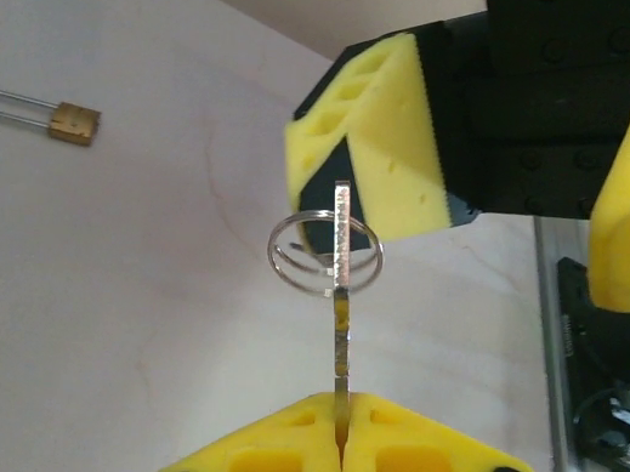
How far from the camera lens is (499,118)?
0.14 meters

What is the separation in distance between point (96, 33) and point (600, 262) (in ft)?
1.50

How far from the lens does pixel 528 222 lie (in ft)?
1.60

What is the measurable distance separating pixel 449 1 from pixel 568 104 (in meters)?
0.48

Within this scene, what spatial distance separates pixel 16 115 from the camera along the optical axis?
32.2 centimetres

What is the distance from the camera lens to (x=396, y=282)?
1.185 ft

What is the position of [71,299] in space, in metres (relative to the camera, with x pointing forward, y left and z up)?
(0.260, 0.131, -0.034)

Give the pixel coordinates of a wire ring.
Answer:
(324, 255)

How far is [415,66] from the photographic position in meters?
0.13

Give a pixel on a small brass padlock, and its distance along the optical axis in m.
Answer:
[74, 123], 0.326 m

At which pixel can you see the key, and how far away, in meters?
[341,310], 0.078 meters

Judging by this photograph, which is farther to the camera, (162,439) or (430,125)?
(162,439)

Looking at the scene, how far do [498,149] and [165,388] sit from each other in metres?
0.20

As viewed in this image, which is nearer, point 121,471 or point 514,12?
point 514,12

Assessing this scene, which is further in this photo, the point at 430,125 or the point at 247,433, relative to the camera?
the point at 430,125

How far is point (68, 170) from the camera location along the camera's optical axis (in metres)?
0.31

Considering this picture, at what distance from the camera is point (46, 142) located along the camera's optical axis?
32.2 cm

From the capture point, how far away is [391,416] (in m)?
0.08

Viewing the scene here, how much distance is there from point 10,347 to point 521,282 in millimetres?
381

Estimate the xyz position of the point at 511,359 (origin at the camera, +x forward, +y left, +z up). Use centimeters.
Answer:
(35.4, -15.0, -9.4)
